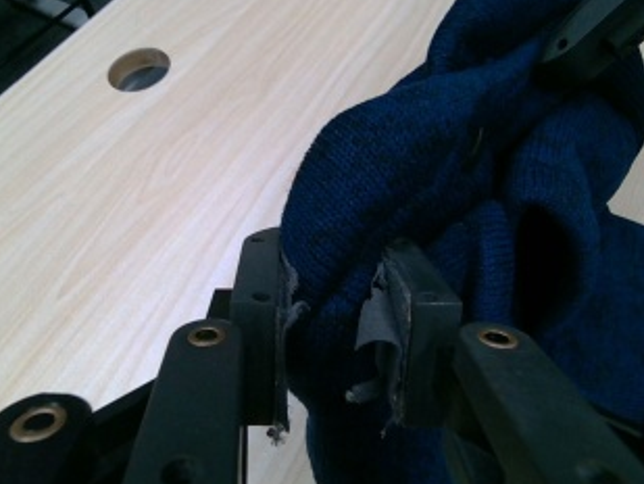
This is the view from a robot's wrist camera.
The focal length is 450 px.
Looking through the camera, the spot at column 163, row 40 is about 35.8 centimetres away.
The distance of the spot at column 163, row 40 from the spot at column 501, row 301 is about 35.4 centimetres.
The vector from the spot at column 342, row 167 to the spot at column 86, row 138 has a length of 28.3 centimetres.
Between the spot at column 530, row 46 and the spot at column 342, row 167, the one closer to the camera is the spot at column 342, row 167.
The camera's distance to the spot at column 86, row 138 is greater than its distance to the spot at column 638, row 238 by 6.4 centimetres.
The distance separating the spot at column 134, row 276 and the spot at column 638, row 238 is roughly 27.1 centimetres.
